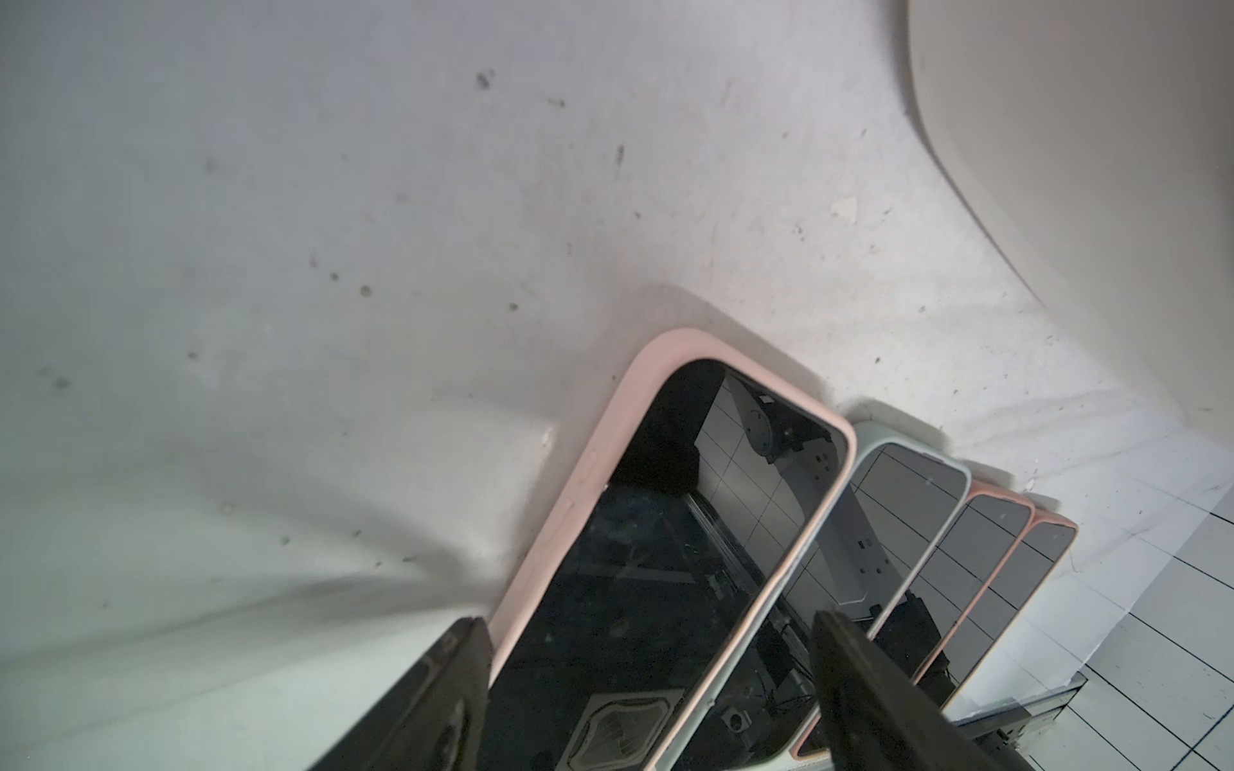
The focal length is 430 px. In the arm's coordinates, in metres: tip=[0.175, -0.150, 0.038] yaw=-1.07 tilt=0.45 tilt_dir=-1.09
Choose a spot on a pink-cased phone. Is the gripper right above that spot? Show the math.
Pink-cased phone: pixel (668, 567)
Where the gripper would land: (605, 572)
Gap right in the image ~ 0.018 m
Gap up in the image ~ -0.005 m
Image right, in the arm's axes = (cos(yaw), sin(yaw)) = (cos(-1.07), sin(-1.07)) = (0.480, -0.877)
Image up, in the arm's axes = (-sin(yaw), cos(yaw)) = (0.877, 0.480)
Move = gap right * image right + gap up * image up = 0.018 * (0.480, -0.877) + (-0.005) * (0.877, 0.480) = (0.004, -0.018) m
New position = tip + move = (0.175, -0.150) + (0.004, -0.018) = (0.179, -0.168) m
Distance to move = sqrt(0.004**2 + (-0.018)**2) = 0.018 m
Lined up (within 0.02 m)? 0.018 < 0.02, so yes
